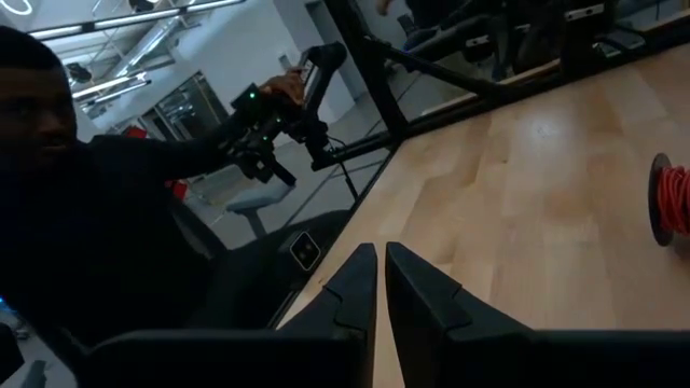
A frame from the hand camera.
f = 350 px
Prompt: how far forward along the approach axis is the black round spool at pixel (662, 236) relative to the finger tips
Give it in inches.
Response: Approximately 5 in

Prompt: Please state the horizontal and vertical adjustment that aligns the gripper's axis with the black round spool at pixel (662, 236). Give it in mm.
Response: Right: 222 mm, down: 63 mm

